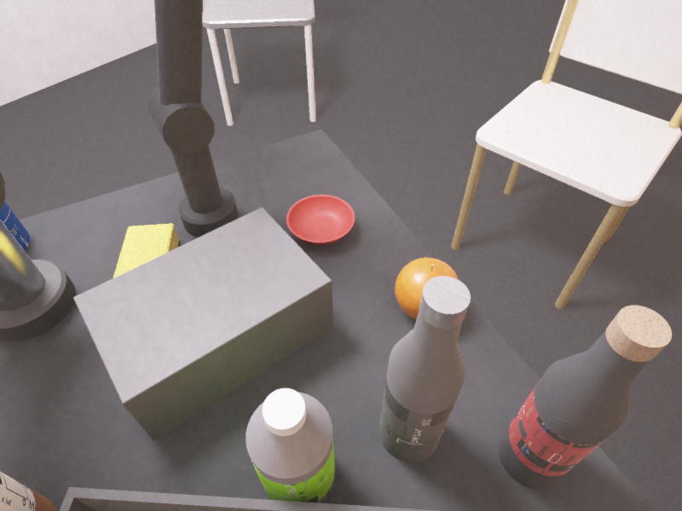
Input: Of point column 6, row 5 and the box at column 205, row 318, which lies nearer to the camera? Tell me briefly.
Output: The box at column 205, row 318 is closer to the camera.
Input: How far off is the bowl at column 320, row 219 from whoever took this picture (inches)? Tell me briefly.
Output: The bowl at column 320, row 219 sits about 26.3 inches away.
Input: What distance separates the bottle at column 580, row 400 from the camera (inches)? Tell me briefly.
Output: 12.8 inches from the camera.
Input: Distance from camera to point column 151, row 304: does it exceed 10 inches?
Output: yes
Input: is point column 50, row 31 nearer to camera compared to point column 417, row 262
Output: no
